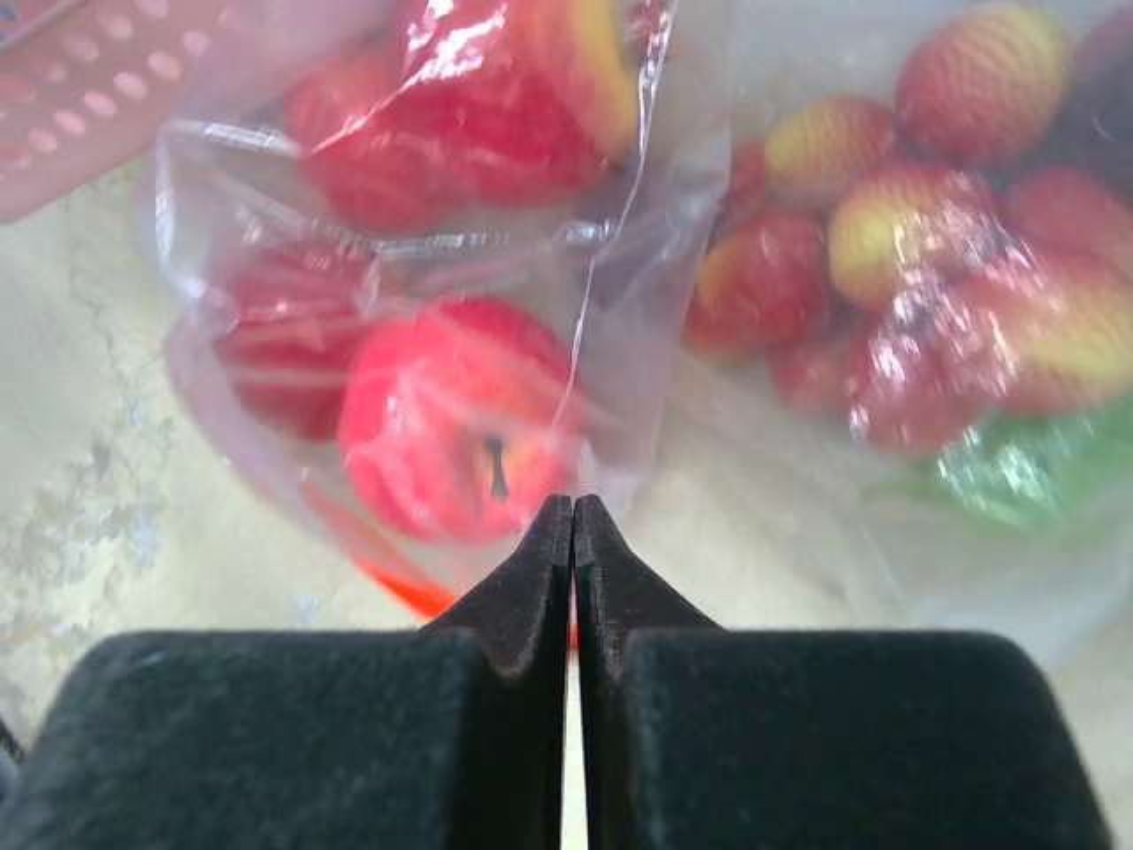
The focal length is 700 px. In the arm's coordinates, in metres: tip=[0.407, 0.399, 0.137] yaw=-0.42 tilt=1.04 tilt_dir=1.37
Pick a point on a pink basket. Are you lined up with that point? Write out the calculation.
Pink basket: at (92, 69)
Where the gripper would land if lowered straight down: (687, 508)
Gap right in the image: about -0.159 m
Gap up in the image: about 0.137 m
Image right, in the arm's axes = (cos(yaw), sin(yaw)) = (cos(-0.42), sin(-0.42)) = (0.913, -0.408)
Image up, in the arm's axes = (-sin(yaw), cos(yaw)) = (0.408, 0.913)
Move = gap right * image right + gap up * image up = -0.159 * (0.913, -0.408) + 0.137 * (0.408, 0.913) = (-0.089, 0.190) m
Goal = tip + move = (0.407, 0.399) + (-0.089, 0.190) = (0.318, 0.589) m
Length of the move = sqrt((-0.089)^2 + 0.190^2) = 0.210 m
Lined up (within 0.02 m)? 0.210 >= 0.02, so no
